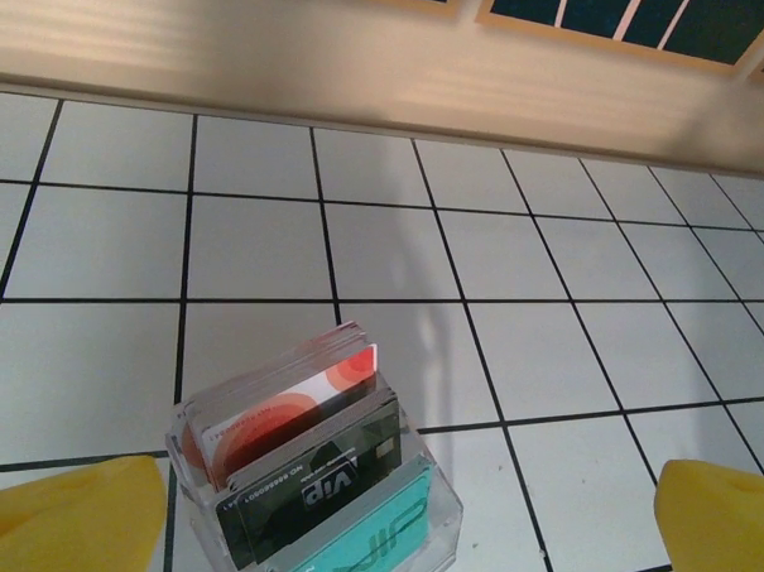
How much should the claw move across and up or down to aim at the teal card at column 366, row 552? left: 1.8 cm, then down: 13.0 cm
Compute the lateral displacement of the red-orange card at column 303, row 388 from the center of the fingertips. left: 4.6 cm
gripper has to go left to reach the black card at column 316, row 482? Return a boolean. true
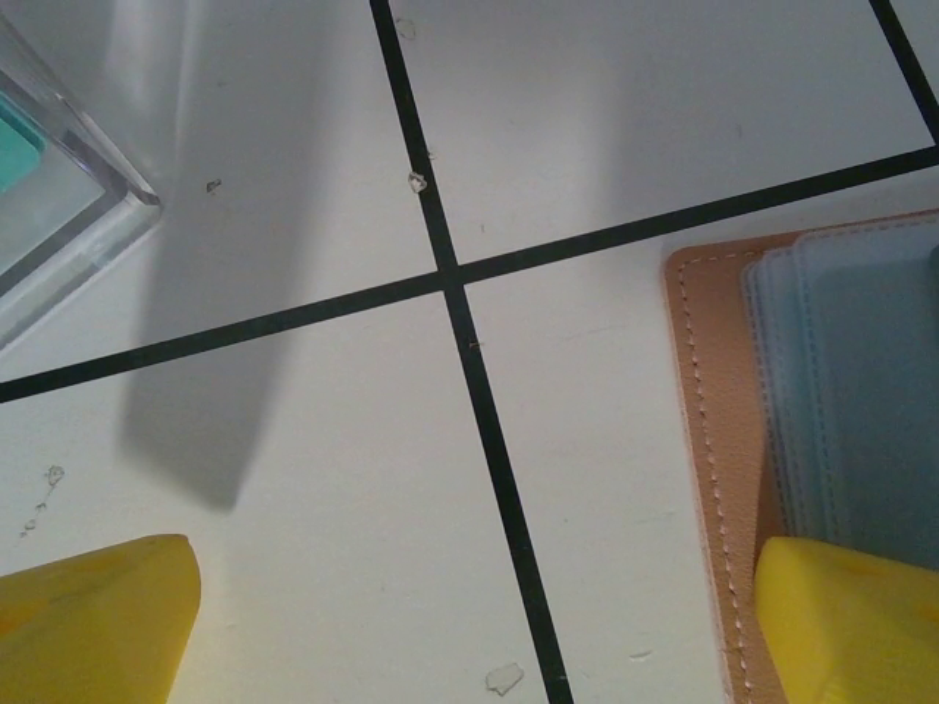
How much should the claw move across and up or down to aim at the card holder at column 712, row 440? right: 4.1 cm, then up: 1.5 cm
